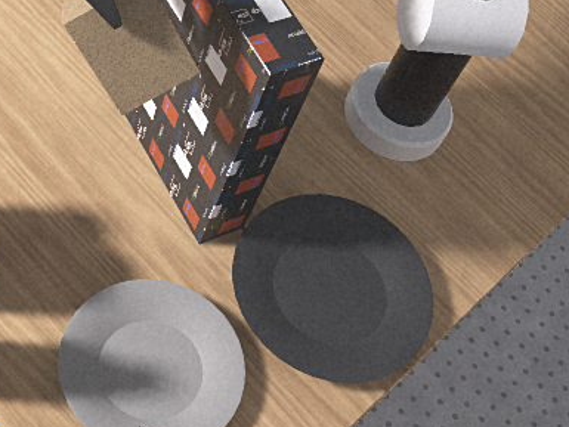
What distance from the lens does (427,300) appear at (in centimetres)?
107.8

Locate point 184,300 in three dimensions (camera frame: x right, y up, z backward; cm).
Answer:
(-9.7, -8.4, -100.5)

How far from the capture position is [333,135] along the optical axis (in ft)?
3.87

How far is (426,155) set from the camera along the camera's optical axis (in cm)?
119.1

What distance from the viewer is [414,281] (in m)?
1.09

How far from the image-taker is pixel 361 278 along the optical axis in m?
1.08

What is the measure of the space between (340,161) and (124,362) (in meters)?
0.35

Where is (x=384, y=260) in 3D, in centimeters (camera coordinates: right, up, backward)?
(10.5, -4.9, -110.0)

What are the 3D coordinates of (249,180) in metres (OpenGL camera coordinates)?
(-0.034, 0.031, -0.985)

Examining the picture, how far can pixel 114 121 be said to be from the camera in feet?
3.63

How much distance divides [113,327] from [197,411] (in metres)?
0.11

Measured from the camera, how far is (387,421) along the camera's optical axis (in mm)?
2045

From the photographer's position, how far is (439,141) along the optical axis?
1.18 metres

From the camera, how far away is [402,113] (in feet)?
3.77
